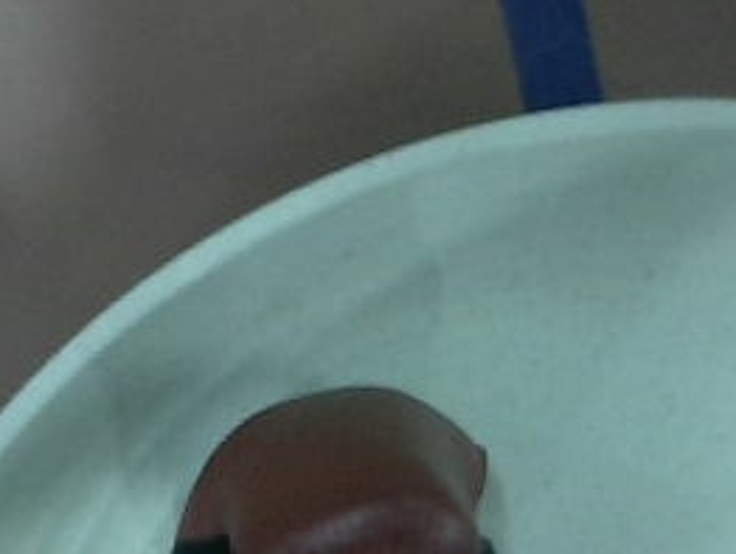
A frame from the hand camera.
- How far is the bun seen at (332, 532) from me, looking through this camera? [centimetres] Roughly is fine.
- 14 cm
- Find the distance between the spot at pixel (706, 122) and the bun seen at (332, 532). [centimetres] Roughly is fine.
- 6 cm
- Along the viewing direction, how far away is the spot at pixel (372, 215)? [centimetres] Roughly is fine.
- 15 cm
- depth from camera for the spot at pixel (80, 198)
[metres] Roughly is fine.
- 0.16 m
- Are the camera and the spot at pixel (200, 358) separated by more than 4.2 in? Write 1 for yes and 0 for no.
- 1
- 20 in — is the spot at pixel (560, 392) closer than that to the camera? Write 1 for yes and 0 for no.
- 1
